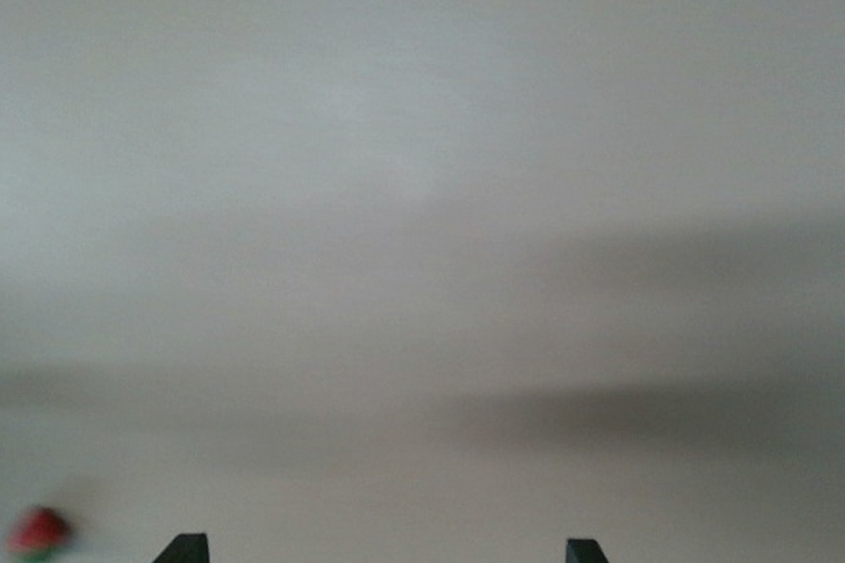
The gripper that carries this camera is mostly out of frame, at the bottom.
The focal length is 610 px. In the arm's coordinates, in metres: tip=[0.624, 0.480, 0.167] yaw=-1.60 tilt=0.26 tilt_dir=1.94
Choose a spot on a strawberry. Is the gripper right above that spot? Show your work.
Strawberry: at (38, 534)
Where the gripper would land: (485, 374)
Offset right in the picture ≈ -0.301 m
Offset up in the picture ≈ -0.127 m
Picture right, in the arm's axes = (cos(yaw), sin(yaw)) = (cos(-1.60), sin(-1.60)) = (-0.029, -1.000)
Picture up, in the arm's axes = (-sin(yaw), cos(yaw)) = (1.000, -0.029)
Move = offset right × picture right + offset up × picture up = -0.301 × (-0.029, -1.000) + (-0.127) × (1.000, -0.029) = (-0.118, 0.305) m
Target = tip + move = (0.624, 0.480) + (-0.118, 0.305) = (0.506, 0.785) m
Length of the move = √((-0.118)² + 0.305²) = 0.327 m
Lined up (within 0.02 m)? 0.327 ≥ 0.02, so no
